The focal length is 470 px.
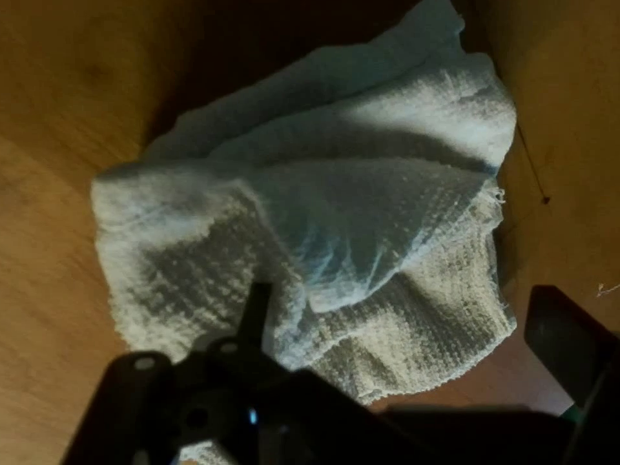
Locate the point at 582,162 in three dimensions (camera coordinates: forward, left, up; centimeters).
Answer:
(25.2, -14.6, 3.7)

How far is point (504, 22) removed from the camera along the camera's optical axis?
192 mm

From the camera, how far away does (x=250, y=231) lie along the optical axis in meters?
0.14

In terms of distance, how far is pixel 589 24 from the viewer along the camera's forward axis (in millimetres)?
210

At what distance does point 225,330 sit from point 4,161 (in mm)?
85

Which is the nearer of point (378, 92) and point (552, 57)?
point (378, 92)

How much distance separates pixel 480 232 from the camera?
8.58 inches

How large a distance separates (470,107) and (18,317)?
17.5 cm

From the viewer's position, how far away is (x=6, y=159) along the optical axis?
145 millimetres

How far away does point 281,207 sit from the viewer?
0.461 ft

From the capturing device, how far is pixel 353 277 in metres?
0.15

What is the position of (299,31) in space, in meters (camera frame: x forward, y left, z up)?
(0.161, 0.004, 0.068)

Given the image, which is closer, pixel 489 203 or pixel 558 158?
pixel 489 203

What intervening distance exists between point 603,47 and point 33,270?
0.844ft

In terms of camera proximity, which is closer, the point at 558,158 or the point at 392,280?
the point at 392,280

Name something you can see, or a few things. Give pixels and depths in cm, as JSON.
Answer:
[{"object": "cloth", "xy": [349, 220], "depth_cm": 15.5}]

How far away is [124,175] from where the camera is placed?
12.0cm
